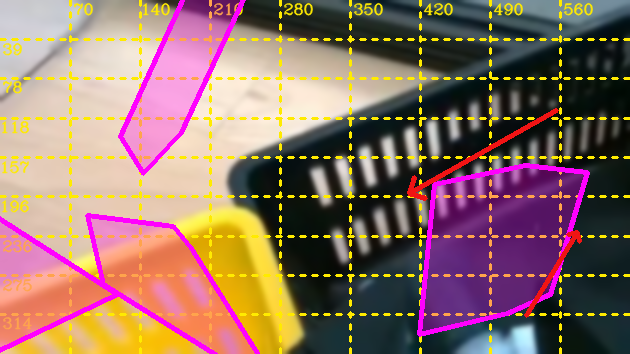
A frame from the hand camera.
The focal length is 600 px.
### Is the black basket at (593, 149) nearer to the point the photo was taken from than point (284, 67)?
Yes

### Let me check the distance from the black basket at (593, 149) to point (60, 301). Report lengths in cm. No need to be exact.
16 centimetres

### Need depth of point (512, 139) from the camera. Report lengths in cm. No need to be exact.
18 centimetres

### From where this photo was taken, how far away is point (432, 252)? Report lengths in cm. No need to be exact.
19 centimetres

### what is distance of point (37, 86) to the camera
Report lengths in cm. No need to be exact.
28 centimetres

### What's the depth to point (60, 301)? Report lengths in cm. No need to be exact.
14 centimetres

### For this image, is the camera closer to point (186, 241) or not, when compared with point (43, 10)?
Yes

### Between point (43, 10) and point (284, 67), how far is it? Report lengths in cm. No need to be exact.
12 centimetres

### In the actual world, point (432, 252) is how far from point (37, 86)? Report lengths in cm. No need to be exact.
19 centimetres

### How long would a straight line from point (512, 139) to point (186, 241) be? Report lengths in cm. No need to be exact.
10 centimetres

